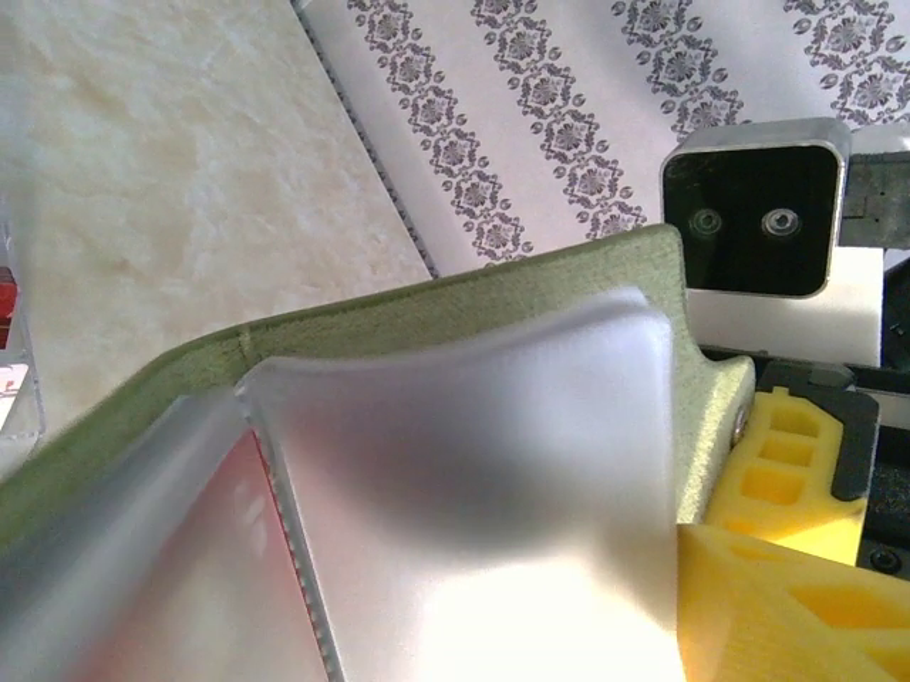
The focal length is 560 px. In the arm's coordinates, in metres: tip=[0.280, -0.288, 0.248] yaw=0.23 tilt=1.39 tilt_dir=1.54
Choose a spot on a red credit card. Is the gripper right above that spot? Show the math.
Red credit card: pixel (213, 569)
Going straight down, the gripper lands at: (450, 549)
Error right in the image ≈ -0.035 m
Error up in the image ≈ -0.014 m
Image right, in the arm's axes = (cos(yaw), sin(yaw)) = (cos(0.23), sin(0.23)) = (0.974, 0.228)
Image up, in the arm's axes = (-sin(yaw), cos(yaw)) = (-0.228, 0.974)
Move = error right · image right + error up · image up = -0.035 · (0.974, 0.228) + (-0.014) · (-0.228, 0.974) = (-0.031, -0.022) m
Target = tip + move = (0.280, -0.288) + (-0.031, -0.022) = (0.249, -0.310) m
Length of the move = √((-0.031)² + (-0.022)²) = 0.038 m
Lined up (within 0.02 m)? 0.038 ≥ 0.02, so no
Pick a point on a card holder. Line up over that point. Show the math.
Card holder: pixel (469, 306)
Going straight down, the gripper lands at: (450, 549)
Error right in the image ≈ -0.030 m, ignoring height (the point only appears right of the landing spot because of the viewpoint)
Error up in the image ≈ 0.016 m
Image right, in the arm's axes = (cos(yaw), sin(yaw)) = (cos(0.23), sin(0.23)) = (0.974, 0.228)
Image up, in the arm's axes = (-sin(yaw), cos(yaw)) = (-0.228, 0.974)
Move = error right · image right + error up · image up = -0.030 · (0.974, 0.228) + 0.016 · (-0.228, 0.974) = (-0.033, 0.009) m
Target = tip + move = (0.280, -0.288) + (-0.033, 0.009) = (0.247, -0.279) m
Length of the move = √((-0.033)² + 0.009²) = 0.034 m
Lined up already (within 0.02 m)? 0.034 ≥ 0.02, so no
